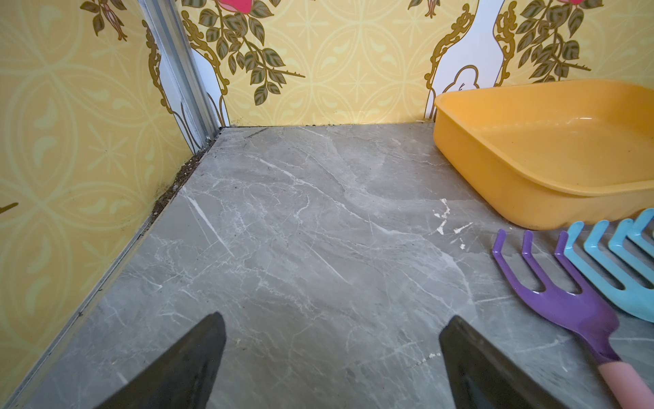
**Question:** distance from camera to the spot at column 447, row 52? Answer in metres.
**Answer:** Roughly 0.421 m.

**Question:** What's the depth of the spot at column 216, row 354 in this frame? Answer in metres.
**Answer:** 0.172 m or so.

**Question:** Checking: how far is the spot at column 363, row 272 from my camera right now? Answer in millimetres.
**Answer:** Looks like 229 mm.

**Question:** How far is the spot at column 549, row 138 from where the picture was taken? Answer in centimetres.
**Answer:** Roughly 38.9 cm.

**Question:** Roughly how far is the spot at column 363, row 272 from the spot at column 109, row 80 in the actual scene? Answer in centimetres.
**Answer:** They're about 39.4 cm apart.

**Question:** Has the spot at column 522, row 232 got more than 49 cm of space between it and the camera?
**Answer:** no

